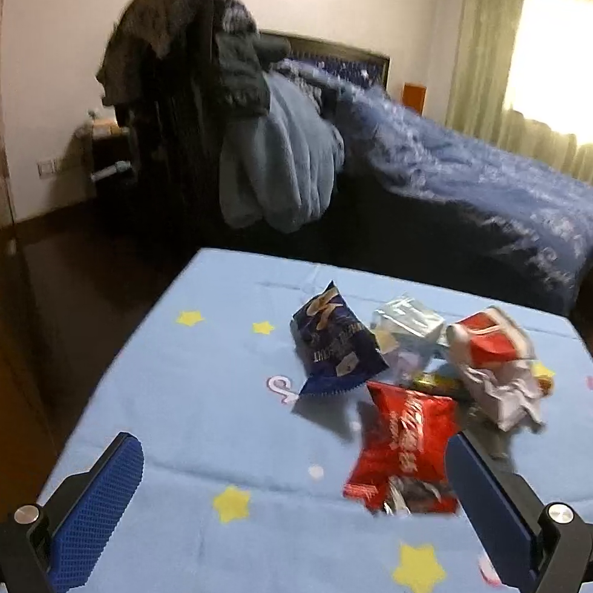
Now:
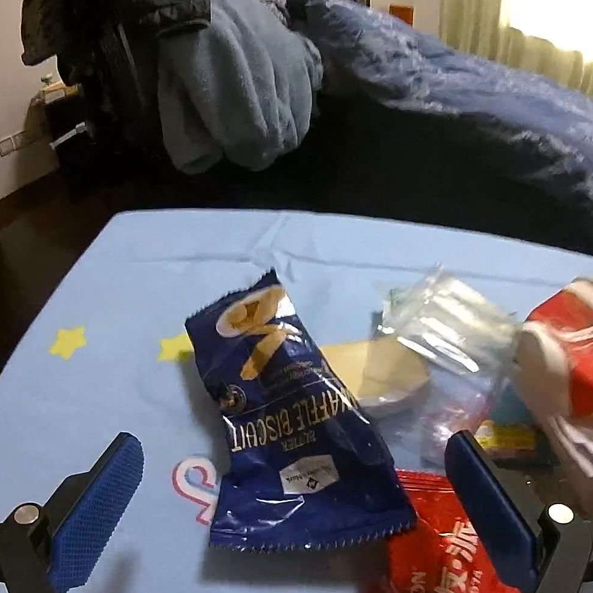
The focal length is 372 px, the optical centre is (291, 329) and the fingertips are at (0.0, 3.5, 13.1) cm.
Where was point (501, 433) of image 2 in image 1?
[437, 378]
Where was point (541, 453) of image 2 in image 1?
[462, 392]
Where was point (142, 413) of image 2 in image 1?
[247, 357]
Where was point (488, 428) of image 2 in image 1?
[431, 376]
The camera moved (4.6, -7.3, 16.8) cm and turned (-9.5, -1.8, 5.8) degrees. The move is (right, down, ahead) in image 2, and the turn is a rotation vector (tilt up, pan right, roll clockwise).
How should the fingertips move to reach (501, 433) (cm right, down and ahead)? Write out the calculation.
Match in image 1: (437, 378)
Lens distortion: too large to triangulate
Depth ≈ 15.6 cm
Right of the camera ≈ 10.3 cm
Down from the camera ≈ 5.1 cm
Offset = (right, down, depth) - fingertips = (10.3, 5.1, 15.6) - (0.0, 3.5, 13.1) = (10.3, 1.6, 2.5) cm
Between the fingers? no
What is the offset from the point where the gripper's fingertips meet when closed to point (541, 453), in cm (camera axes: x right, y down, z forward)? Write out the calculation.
Match in image 1: (462, 392)
Lens distortion: too large to triangulate
Depth ≈ 14.7 cm
Right of the camera ≈ 12.5 cm
Down from the camera ≈ 6.2 cm
Offset = (right, down, depth) - fingertips = (12.5, 6.2, 14.7) - (0.0, 3.5, 13.1) = (12.5, 2.7, 1.6) cm
Between the fingers? no
